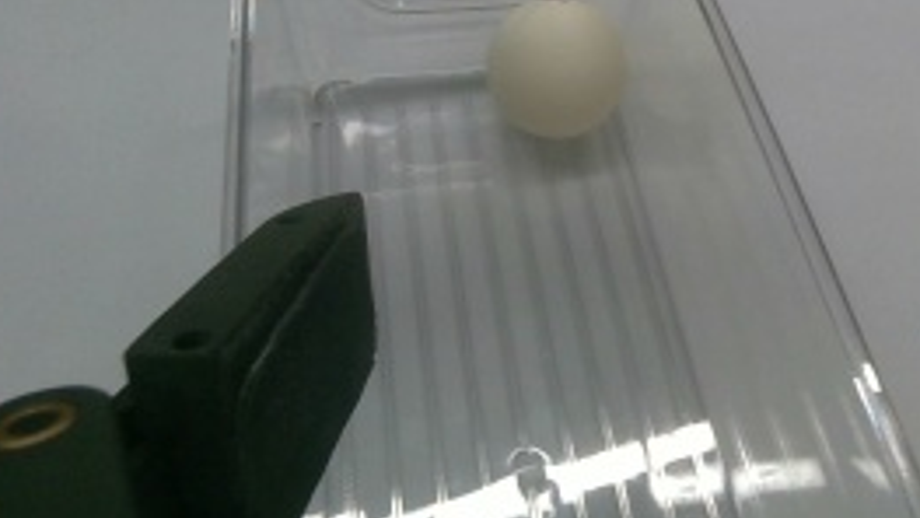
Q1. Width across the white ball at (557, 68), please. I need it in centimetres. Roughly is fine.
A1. 4 centimetres

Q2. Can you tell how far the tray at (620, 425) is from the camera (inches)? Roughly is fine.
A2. 7 inches

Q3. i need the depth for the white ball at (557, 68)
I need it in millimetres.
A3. 209 millimetres

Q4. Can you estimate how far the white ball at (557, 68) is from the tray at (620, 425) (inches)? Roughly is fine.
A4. 4 inches

